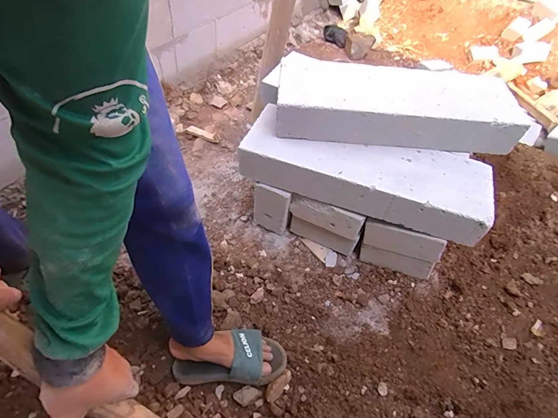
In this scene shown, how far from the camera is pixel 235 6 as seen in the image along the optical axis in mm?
1599

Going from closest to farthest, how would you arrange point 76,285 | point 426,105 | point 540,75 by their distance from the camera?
point 76,285, point 426,105, point 540,75

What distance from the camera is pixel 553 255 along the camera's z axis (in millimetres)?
1055

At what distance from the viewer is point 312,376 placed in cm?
77.2

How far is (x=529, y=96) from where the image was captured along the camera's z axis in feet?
6.432

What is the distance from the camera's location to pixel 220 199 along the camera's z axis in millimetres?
1122

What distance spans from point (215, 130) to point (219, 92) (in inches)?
13.38

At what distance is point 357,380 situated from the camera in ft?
2.583

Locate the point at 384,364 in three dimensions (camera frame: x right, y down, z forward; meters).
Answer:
(0.274, 0.403, 0.818)

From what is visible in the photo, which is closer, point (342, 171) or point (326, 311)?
point (342, 171)

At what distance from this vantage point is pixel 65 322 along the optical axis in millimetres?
329

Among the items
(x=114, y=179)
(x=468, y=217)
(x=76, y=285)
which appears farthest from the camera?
(x=468, y=217)

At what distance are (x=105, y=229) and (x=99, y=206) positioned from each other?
2.2 centimetres

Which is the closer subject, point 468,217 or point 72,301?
point 72,301

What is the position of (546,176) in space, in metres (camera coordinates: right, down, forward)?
(1.132, -0.138, 1.292)

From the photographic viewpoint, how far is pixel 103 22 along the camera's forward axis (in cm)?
19.9

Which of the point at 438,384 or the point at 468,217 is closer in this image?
the point at 468,217

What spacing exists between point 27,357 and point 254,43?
193.1 centimetres

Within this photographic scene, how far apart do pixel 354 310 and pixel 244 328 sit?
0.306 m

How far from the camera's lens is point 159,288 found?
0.644 metres

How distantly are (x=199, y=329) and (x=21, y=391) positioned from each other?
1.341ft

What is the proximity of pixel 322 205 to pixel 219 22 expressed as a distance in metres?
1.226

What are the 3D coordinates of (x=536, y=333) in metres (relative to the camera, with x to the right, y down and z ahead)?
(0.745, 0.360, 0.882)
